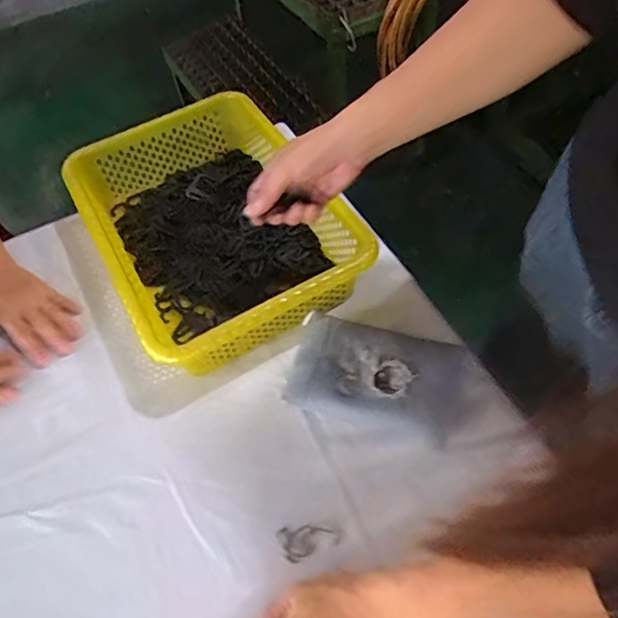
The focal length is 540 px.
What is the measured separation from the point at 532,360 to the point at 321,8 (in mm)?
1790

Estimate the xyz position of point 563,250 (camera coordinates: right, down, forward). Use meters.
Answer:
(0.230, -0.053, 0.489)

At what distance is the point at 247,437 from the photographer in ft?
1.77

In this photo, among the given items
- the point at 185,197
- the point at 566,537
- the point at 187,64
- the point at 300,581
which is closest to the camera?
the point at 566,537

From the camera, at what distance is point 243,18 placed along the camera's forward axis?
169.0cm

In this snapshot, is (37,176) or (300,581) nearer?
(300,581)

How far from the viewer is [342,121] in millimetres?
465

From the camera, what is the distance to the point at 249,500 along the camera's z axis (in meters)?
0.50

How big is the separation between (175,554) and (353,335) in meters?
0.27

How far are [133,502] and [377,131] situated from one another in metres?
0.41

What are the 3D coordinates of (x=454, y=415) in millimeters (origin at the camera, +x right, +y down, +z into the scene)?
(139, 102, 518)

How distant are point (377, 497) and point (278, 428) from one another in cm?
11.7

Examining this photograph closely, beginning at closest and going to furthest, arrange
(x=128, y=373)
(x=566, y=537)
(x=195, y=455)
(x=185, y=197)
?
(x=566, y=537) → (x=195, y=455) → (x=128, y=373) → (x=185, y=197)

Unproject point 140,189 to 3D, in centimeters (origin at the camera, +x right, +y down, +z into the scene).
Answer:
(-23.0, -16.3, 73.9)

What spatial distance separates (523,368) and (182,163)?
50.9 cm

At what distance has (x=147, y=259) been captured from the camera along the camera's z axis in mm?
653

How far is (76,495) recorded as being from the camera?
1.703 ft

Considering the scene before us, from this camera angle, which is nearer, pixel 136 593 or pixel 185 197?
pixel 136 593

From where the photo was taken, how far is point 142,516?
50.7cm

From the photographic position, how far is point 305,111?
4.299 ft

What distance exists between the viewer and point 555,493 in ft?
1.26

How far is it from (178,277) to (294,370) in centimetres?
19.7

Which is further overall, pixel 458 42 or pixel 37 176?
pixel 37 176
